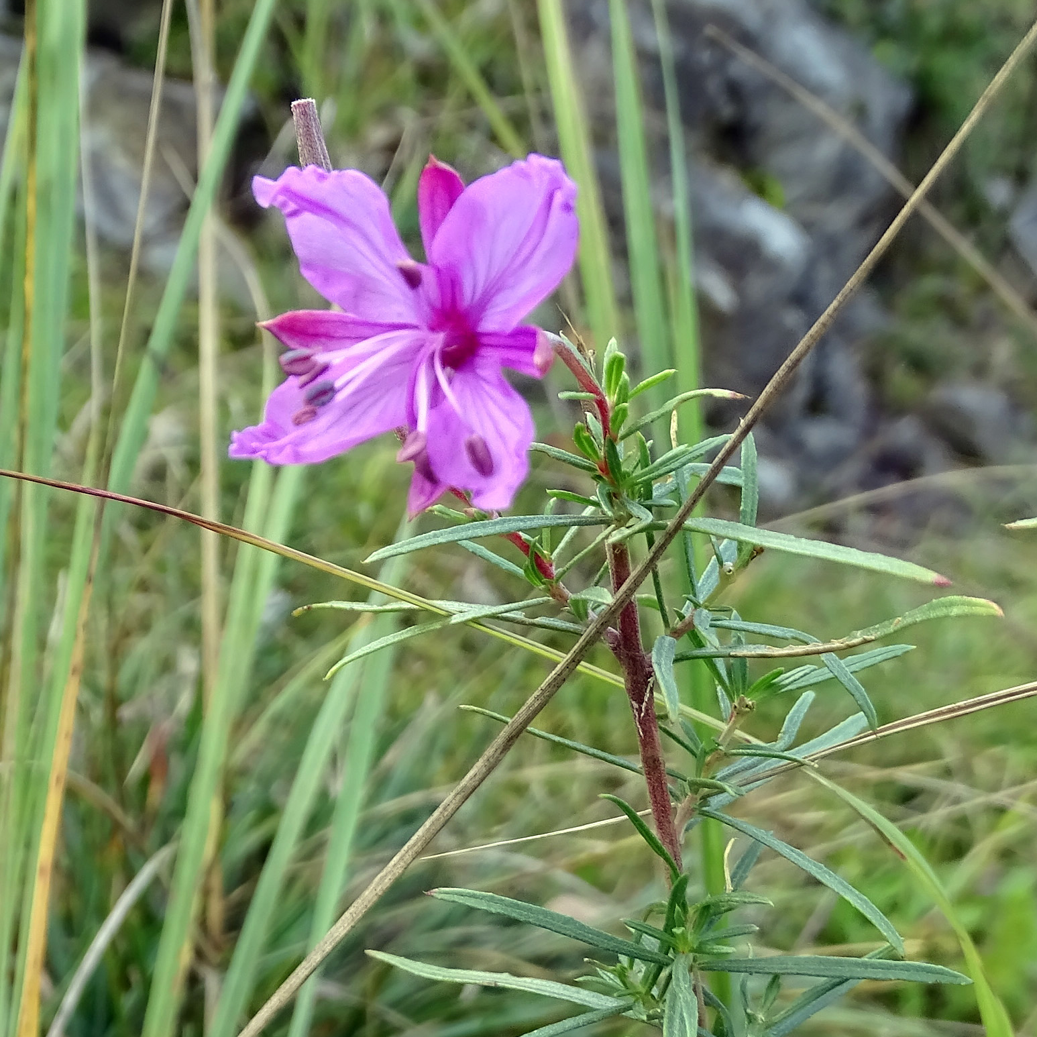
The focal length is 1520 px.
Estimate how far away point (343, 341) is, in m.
0.161
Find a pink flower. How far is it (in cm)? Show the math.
Location: (416, 324)
Opposite edges: (333, 457), (531, 155)
Size in pixels = √((531 - 333)² + (457 - 155)²) = 361 px
Actual size ≈ 3.6 cm
Distance from the camera = focal length · actual size / size in pixels = 1520 · 3.6 / 361 = 15.2 cm
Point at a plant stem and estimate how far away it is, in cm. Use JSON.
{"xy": [675, 843], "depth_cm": 15.8}
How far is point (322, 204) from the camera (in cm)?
15.1
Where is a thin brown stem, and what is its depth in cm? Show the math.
Location: (644, 711)
Opposite edges: (613, 547), (671, 879)
Size in pixels = √((671 - 613)² + (879 - 547)²) = 337 px
Actual size ≈ 3.5 cm
Distance from the camera = focal length · actual size / size in pixels = 1520 · 3.5 / 337 = 15.8 cm
